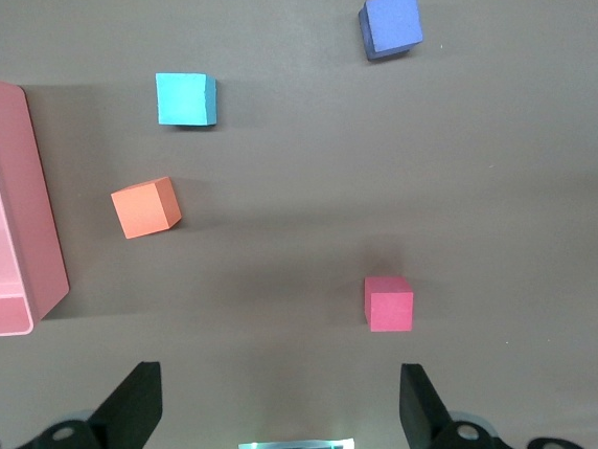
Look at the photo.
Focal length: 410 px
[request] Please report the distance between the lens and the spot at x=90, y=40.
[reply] 527 mm
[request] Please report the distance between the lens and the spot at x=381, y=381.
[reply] 659 mm
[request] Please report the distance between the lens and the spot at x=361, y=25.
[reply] 516 mm
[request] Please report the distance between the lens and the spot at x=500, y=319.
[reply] 630 mm
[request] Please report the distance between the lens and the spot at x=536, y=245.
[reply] 598 mm
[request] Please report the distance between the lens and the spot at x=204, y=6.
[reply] 516 mm
